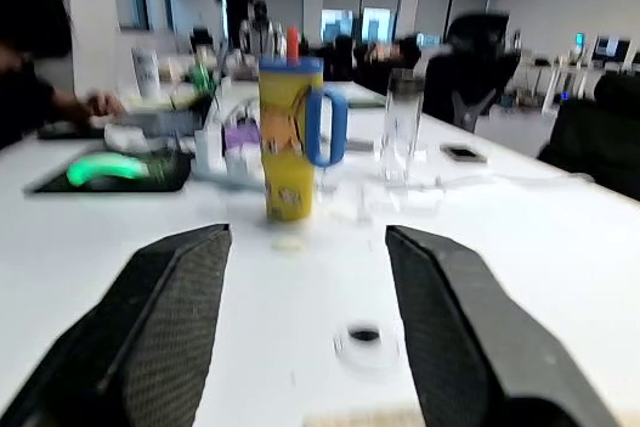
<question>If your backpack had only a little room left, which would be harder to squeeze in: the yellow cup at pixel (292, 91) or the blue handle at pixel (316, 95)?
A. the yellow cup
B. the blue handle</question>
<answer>A.</answer>
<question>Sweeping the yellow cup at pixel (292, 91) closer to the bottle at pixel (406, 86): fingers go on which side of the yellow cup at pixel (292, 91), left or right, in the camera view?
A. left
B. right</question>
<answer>A.</answer>
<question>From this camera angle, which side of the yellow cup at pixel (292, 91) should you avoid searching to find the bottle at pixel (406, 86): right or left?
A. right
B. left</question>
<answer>B.</answer>
